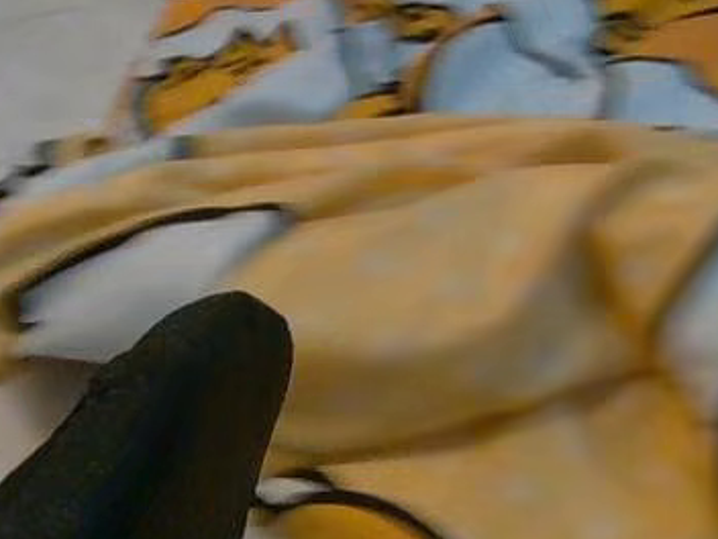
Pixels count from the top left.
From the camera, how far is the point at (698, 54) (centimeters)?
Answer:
43.4
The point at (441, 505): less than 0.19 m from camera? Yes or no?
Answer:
no
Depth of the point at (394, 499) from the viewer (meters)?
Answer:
0.257
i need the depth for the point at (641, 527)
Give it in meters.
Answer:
0.225
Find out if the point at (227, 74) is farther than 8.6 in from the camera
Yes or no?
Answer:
yes
